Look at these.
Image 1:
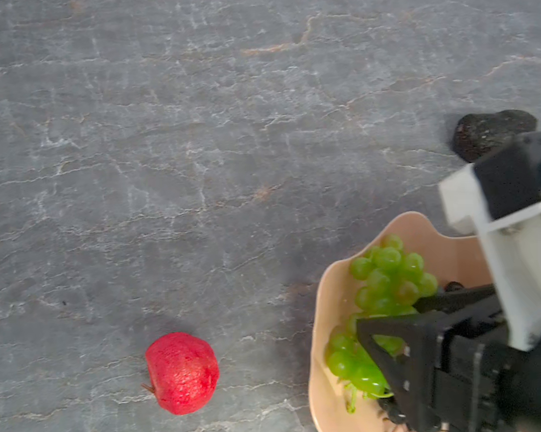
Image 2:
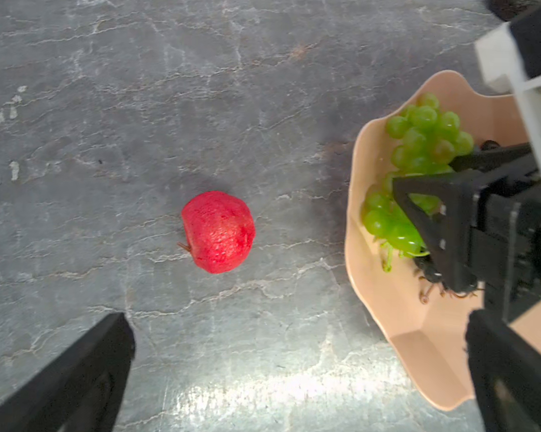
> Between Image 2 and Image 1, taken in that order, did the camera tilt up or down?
up
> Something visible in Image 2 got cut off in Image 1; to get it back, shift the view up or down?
down
